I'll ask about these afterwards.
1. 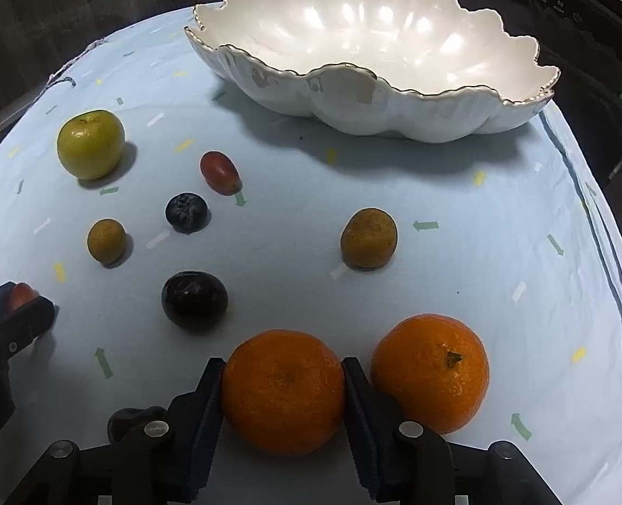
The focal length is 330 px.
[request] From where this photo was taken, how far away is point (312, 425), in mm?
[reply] 88 mm.
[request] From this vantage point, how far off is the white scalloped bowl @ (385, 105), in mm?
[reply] Looks like 145 mm.
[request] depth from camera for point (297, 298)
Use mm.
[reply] About 147 mm.
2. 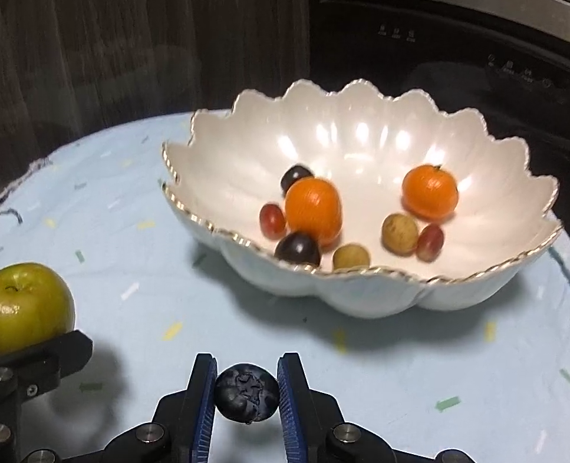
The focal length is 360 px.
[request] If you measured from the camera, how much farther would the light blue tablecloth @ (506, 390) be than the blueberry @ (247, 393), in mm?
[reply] It's 54 mm farther away.
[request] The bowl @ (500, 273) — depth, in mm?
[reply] Roughly 140 mm from the viewpoint.
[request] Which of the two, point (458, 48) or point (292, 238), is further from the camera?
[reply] Point (458, 48) is further away.
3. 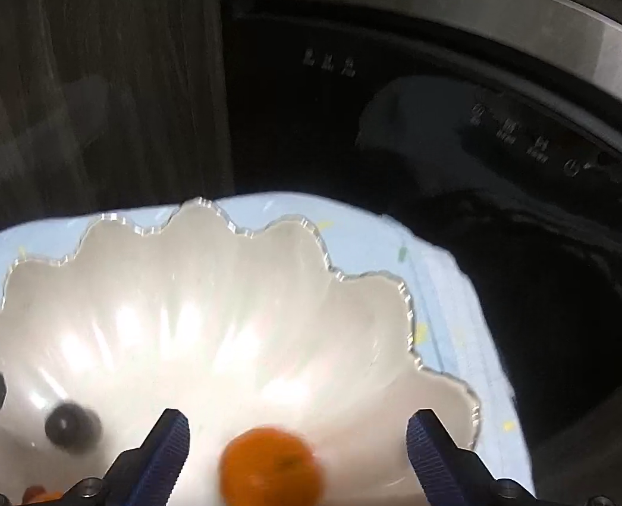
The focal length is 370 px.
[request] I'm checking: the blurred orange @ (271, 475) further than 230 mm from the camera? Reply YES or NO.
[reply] NO
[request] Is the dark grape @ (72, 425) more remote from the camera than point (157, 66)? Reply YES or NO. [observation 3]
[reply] NO
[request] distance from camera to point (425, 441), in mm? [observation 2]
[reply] The depth is 144 mm.
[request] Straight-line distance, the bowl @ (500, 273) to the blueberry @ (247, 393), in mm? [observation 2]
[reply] About 118 mm, straight-line.
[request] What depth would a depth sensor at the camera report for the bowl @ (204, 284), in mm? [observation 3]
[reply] Roughly 204 mm.
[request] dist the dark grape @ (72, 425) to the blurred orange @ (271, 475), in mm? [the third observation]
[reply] Close to 110 mm.
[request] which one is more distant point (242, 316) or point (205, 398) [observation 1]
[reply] Probably point (242, 316).
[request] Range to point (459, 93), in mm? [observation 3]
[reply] 255 mm or so.
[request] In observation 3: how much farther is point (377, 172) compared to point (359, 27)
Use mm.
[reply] The gap is 79 mm.
